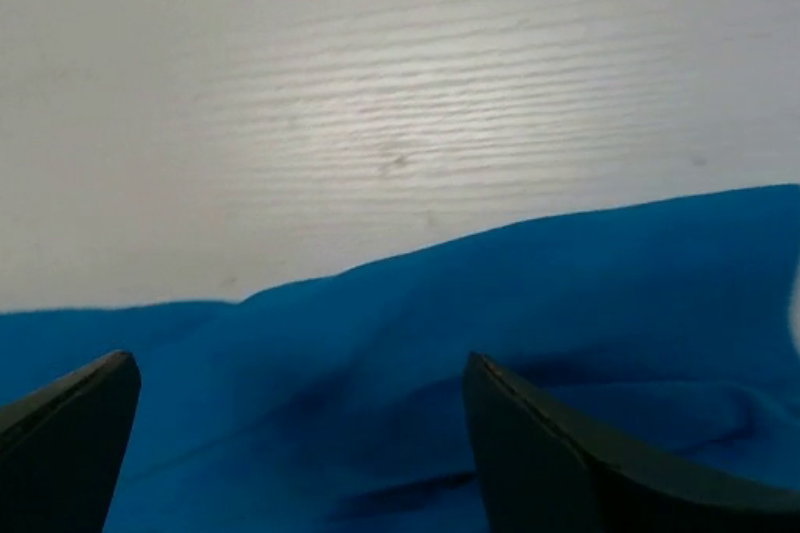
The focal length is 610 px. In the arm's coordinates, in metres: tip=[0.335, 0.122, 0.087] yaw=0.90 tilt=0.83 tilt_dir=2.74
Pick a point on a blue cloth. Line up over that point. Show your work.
Blue cloth: at (288, 524)
Going straight down, the gripper lands at: (361, 328)
Error right in the picture ~ -0.028 m
Error up in the picture ~ -0.077 m
Picture right, in the arm's axes = (cos(yaw), sin(yaw)) = (cos(0.90), sin(0.90)) = (0.622, 0.783)
Picture up, in the arm's axes = (-sin(yaw), cos(yaw)) = (-0.783, 0.622)
Move = error right * picture right + error up * picture up = -0.028 * (0.622, 0.783) + (-0.077) * (-0.783, 0.622) = (0.043, -0.070) m
New position = tip + move = (0.335, 0.122) + (0.043, -0.070) = (0.378, 0.052) m
Length of the move = sqrt(0.043**2 + (-0.070)**2) = 0.082 m
Lined up to begin with (within 0.02 m)? 0.082 >= 0.02, so no
